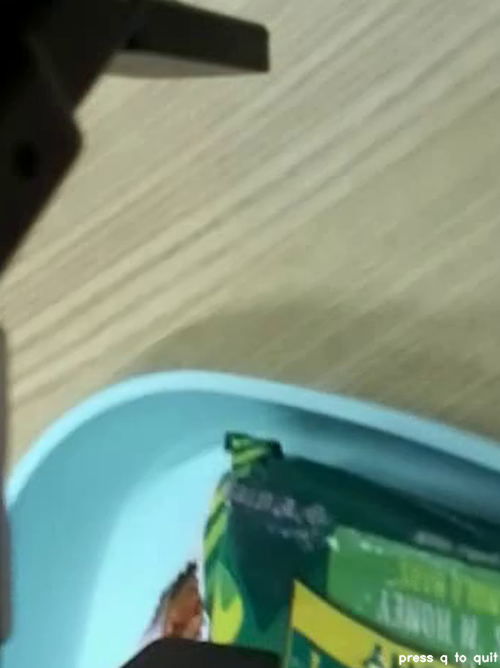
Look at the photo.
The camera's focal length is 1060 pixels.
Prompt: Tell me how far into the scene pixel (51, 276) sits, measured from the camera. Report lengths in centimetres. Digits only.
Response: 27.4

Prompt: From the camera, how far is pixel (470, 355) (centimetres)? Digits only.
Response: 22.1

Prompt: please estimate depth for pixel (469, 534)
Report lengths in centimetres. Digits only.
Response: 18.9

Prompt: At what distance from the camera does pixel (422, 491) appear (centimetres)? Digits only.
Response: 22.3

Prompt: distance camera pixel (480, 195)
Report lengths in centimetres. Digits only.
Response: 21.6

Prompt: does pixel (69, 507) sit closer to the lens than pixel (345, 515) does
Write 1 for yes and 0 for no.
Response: 0

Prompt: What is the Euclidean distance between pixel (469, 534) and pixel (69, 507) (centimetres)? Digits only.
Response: 10.1

